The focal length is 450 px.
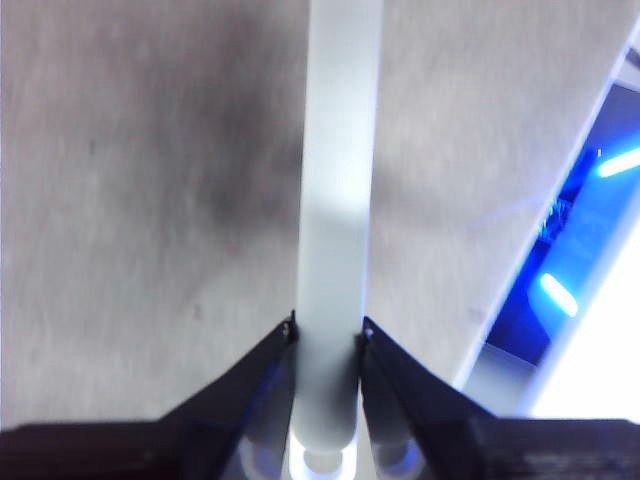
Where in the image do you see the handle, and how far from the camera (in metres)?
(335,200), 0.111 metres

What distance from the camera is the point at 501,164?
234 millimetres

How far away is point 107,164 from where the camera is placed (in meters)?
0.278

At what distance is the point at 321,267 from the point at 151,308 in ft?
0.661

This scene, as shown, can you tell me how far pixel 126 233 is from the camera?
279mm

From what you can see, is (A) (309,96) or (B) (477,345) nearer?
(A) (309,96)

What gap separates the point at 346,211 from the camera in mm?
111

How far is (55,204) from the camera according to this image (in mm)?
289

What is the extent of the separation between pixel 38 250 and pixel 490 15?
30.0 cm

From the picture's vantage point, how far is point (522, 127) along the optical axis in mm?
231

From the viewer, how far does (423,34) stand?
0.236 metres

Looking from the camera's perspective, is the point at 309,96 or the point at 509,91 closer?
the point at 309,96

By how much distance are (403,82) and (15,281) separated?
0.904 ft

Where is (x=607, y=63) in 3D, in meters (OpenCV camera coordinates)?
(0.136, -0.086, 0.221)

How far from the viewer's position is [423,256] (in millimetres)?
245

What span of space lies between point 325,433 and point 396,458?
32mm

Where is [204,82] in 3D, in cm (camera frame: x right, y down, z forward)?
(-7.1, -9.1, 26.3)

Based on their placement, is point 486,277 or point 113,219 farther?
point 113,219
